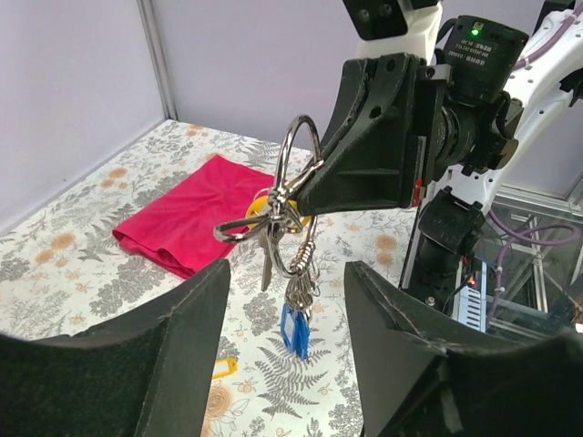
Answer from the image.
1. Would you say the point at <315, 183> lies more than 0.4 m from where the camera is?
No.
